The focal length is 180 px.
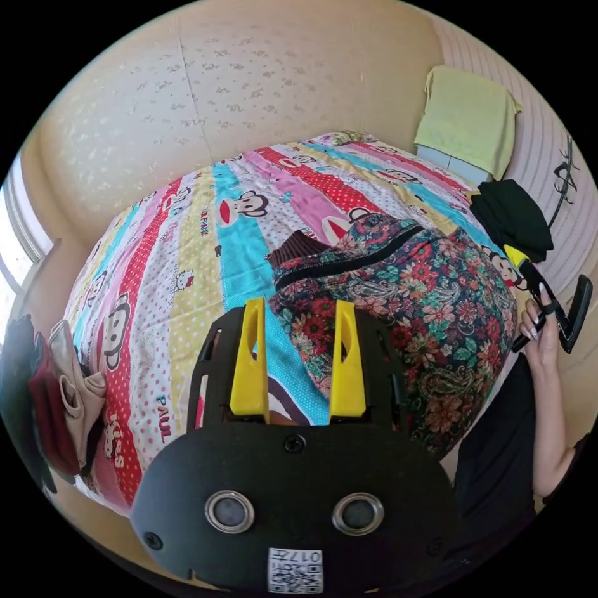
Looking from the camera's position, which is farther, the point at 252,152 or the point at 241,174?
the point at 252,152

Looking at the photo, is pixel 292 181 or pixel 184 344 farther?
pixel 292 181

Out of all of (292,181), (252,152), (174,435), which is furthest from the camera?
(252,152)

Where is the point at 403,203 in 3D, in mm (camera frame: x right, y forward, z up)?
(342, 484, 321)

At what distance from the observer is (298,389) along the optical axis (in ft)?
0.676

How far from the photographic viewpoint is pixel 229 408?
2.38 inches

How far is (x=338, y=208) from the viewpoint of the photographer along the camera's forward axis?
48.6cm

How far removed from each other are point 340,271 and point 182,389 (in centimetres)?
30.6

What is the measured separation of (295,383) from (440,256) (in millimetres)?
261

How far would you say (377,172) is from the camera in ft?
2.215

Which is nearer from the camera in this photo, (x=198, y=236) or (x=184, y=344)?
(x=184, y=344)

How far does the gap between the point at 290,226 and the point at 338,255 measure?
259 millimetres

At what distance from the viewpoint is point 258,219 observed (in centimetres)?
47.9

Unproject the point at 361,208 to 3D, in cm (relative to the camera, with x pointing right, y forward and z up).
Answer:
(18.2, 46.7, 26.7)

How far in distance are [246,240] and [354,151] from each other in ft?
3.523

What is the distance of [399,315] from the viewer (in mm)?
189

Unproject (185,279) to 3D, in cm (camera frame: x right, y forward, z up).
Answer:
(-26.8, 37.3, 4.6)

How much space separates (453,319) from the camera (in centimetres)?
15.6

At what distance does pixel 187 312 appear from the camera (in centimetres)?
31.8

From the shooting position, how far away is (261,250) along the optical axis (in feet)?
1.320

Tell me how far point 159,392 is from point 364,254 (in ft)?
1.348

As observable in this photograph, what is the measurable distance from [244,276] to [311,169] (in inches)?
27.32

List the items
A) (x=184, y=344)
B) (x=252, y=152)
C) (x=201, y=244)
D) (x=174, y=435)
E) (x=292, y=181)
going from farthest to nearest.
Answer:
(x=252, y=152) → (x=292, y=181) → (x=201, y=244) → (x=184, y=344) → (x=174, y=435)
